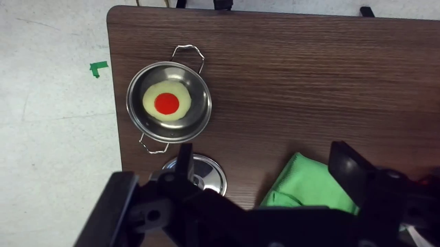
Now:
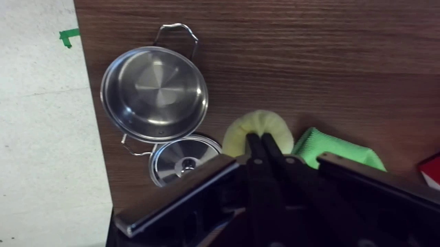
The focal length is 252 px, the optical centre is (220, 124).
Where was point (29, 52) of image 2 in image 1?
[62, 81]
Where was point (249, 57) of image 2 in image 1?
[241, 92]
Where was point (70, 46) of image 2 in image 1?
[98, 76]
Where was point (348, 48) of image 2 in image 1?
[323, 87]
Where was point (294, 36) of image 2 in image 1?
[277, 77]
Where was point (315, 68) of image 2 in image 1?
[297, 103]
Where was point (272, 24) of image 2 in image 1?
[259, 68]
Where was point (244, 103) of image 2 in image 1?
[238, 130]
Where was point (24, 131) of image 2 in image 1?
[50, 151]
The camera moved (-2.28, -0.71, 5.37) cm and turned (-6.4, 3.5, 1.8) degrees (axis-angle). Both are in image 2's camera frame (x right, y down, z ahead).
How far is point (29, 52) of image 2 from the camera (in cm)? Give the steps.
Same point in image 1: (62, 81)
Lens distortion: small
Corrected for the turn = (62, 81) rotated by (6.4, -3.5, -1.8) degrees = (33, 54)
Shift in x = 33 - 29 = 4 px, too small to triangulate
Depth ≈ 90.1 cm
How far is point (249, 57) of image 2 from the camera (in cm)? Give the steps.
Same point in image 1: (241, 92)
Lens distortion: small
Corrected for the turn = (241, 92) rotated by (6.4, -3.5, -1.8) degrees = (224, 63)
Shift in x = 224 - 249 = -25 px
Pixels from centre = 224 - 220 = 4 px
Depth = (focal length * move right - pixels from centre * move ahead) / shift = (252 * (-2.28) - 4 * 5.37) / (-25) = (-574.56 - 21.48) / (-25) = -596.04 / (-25) = 23.8 cm
